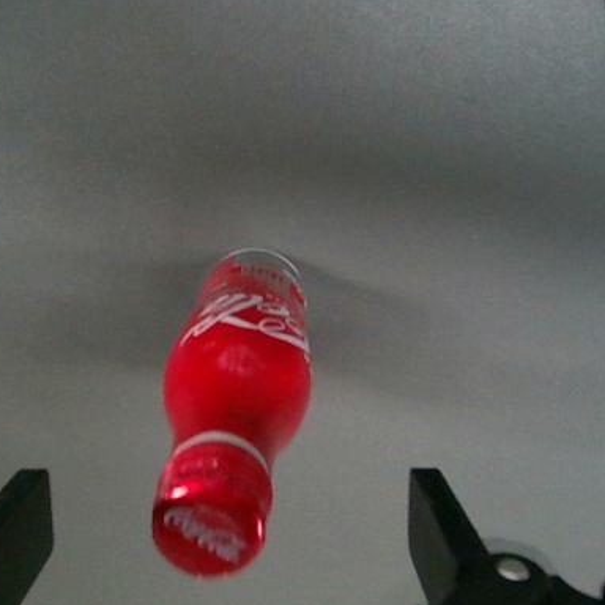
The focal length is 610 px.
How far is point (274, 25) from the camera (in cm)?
28.0
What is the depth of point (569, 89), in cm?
28.1
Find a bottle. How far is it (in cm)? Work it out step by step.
Location: (233, 391)
Endpoints: (165, 406), (301, 423)
Apparent size = √((301 − 165)² + (423 − 406)²) = 137 px
Real size ≈ 4.4 cm
Distance from the camera = focal length × real size ÷ apparent size = 610 × 4.4 ÷ 137 = 19.6 cm
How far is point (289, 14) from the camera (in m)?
0.28
